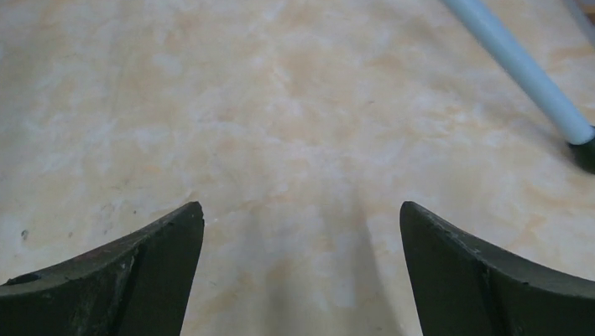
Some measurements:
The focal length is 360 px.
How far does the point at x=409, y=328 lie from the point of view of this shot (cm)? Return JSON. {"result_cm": 17.6}
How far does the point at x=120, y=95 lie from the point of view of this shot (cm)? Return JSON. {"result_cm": 24.4}
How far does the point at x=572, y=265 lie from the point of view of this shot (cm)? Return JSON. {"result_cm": 18.4}
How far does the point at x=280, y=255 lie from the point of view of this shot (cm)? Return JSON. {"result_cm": 19.5}
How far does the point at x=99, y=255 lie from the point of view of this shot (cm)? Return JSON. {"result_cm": 9.2}
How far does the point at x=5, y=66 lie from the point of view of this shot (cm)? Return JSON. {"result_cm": 25.9}
